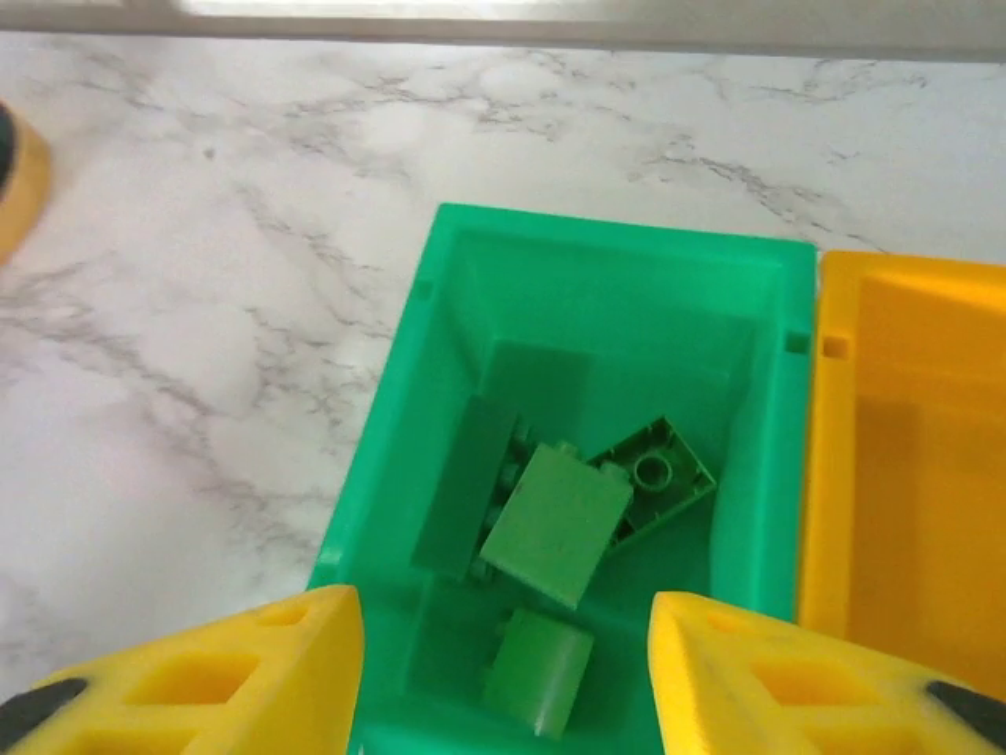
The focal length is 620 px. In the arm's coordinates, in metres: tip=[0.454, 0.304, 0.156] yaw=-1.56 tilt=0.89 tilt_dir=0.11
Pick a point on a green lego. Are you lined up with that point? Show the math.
Green lego: at (536, 675)
Going straight down, the gripper lands at: (554, 652)
Error right in the picture ≈ -0.006 m
Error up in the picture ≈ -0.006 m
Picture right, in the arm's axes = (cos(yaw), sin(yaw)) = (cos(-1.56), sin(-1.56)) = (0.011, -1.000)
Picture up, in the arm's axes = (-sin(yaw), cos(yaw)) = (1.000, 0.011)
Move = error right * picture right + error up * picture up = -0.006 * (0.011, -1.000) + (-0.006) * (1.000, 0.011) = (-0.006, 0.006) m
Goal = tip + move = (0.454, 0.304) + (-0.006, 0.006) = (0.448, 0.310) m
Length of the move = sqrt((-0.006)^2 + 0.006^2) = 0.008 m
Lined up (within 0.02 m)? 0.008 < 0.02, so yes
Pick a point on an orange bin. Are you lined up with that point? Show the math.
Orange bin: at (903, 573)
Going straight down, the gripper lands at: (554, 652)
Error right in the picture ≈ 0.118 m
Error up in the picture ≈ 0.026 m
Picture right, in the arm's axes = (cos(yaw), sin(yaw)) = (cos(-1.56), sin(-1.56)) = (0.011, -1.000)
Picture up, in the arm's axes = (-sin(yaw), cos(yaw)) = (1.000, 0.011)
Move = error right * picture right + error up * picture up = 0.118 * (0.011, -1.000) + 0.026 * (1.000, 0.011) = (0.027, -0.118) m
Goal = tip + move = (0.454, 0.304) + (0.027, -0.118) = (0.481, 0.186) m
Length of the move = sqrt(0.027^2 + (-0.118)^2) = 0.121 m
Lined up (within 0.02 m)? 0.121 >= 0.02, so no
